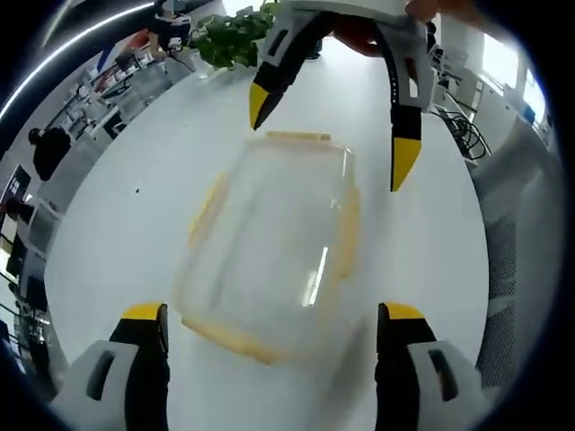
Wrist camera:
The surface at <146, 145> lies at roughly 43.7 cm from the camera.
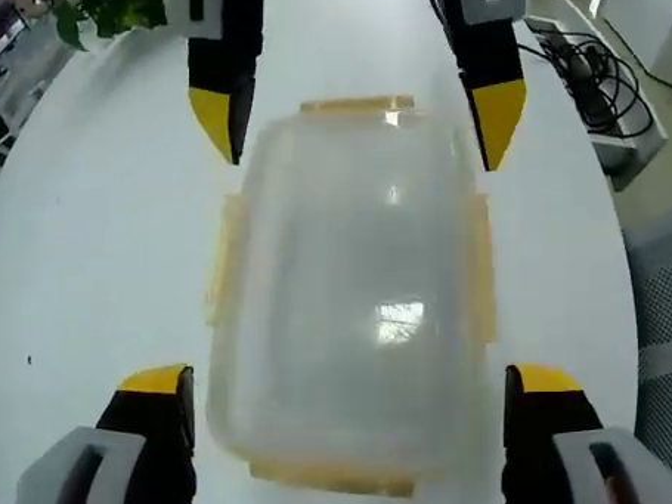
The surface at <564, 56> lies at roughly 33.8 cm from the camera.
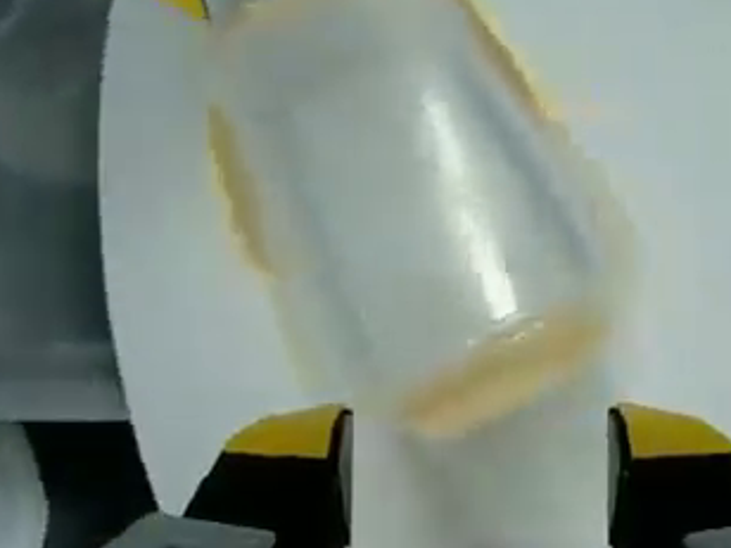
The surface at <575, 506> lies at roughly 18.3 cm from the camera.
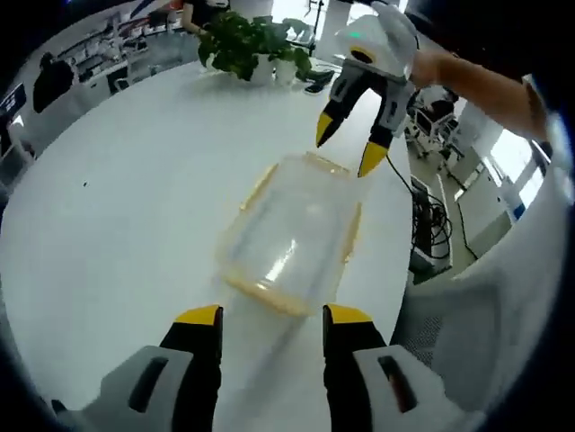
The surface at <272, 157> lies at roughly 32.7 cm from the camera.
